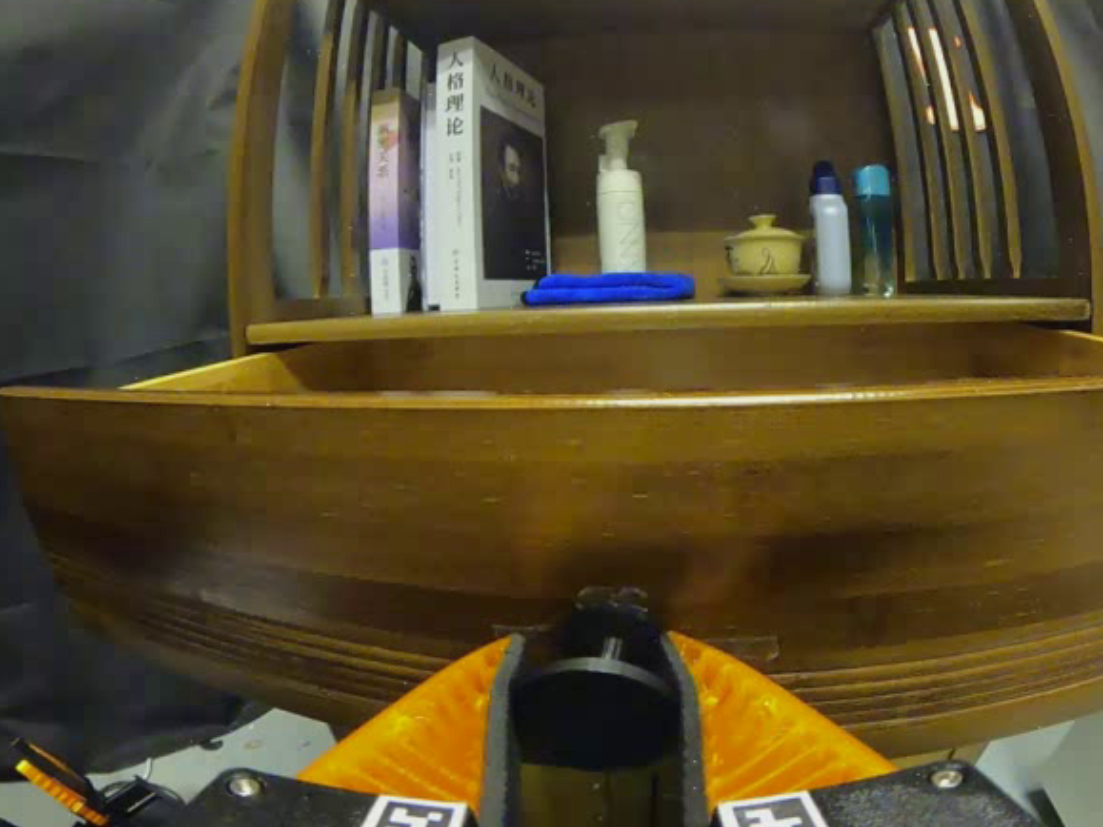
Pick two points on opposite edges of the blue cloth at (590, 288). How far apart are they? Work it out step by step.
Real size ~ 14.3 cm
Opposite edges: (528, 290), (692, 285)
Apparent size = sqrt((692 - 528)**2 + (290 - 285)**2) = 164 px
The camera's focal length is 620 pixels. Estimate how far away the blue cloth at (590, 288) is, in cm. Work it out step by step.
Depth = focal length * real size / apparent size = 620 * 14.3 / 164 = 54.1 cm
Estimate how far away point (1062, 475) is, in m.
0.116
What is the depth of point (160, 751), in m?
0.677
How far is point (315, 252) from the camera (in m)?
0.467
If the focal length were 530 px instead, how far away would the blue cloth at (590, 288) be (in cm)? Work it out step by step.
Depth = focal length * real size / apparent size = 530 * 14.3 / 164 = 46.2 cm
